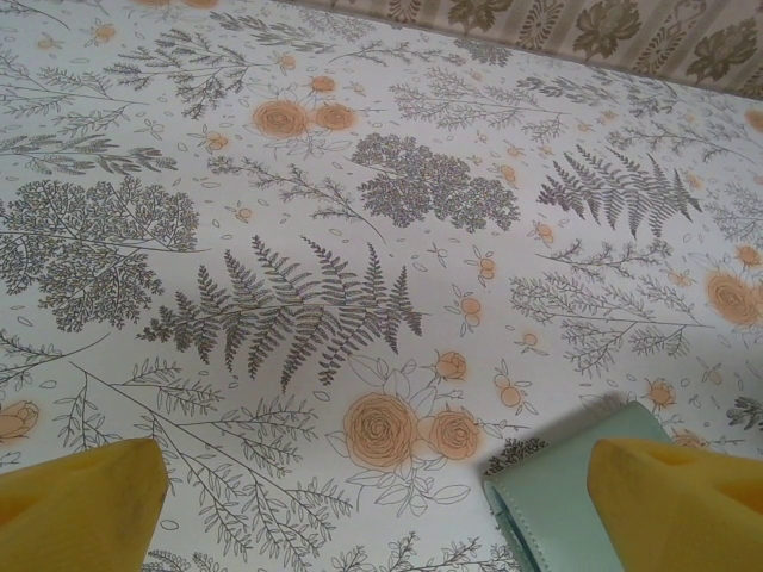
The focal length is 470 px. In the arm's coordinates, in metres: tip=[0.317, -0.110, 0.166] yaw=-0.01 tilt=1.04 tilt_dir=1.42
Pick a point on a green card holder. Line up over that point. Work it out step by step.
Green card holder: pixel (539, 499)
Going straight down, the gripper lands at: (322, 528)
Gap right in the picture ≈ 0.103 m
Gap up in the picture ≈ 0.012 m
Picture right, in the arm's axes = (cos(yaw), sin(yaw)) = (cos(-0.01), sin(-0.01)) = (1.000, -0.010)
Picture up, in the arm's axes = (-sin(yaw), cos(yaw)) = (0.010, 1.000)
Move = gap right * picture right + gap up * picture up = 0.103 * (1.000, -0.010) + 0.012 * (0.010, 1.000) = (0.103, 0.011) m
Target = tip + move = (0.317, -0.110) + (0.103, 0.011) = (0.420, -0.099) m
Distance to move = sqrt(0.103^2 + 0.011^2) = 0.104 m
Lined up before the move (within 0.02 m)? 0.104 >= 0.02, so no
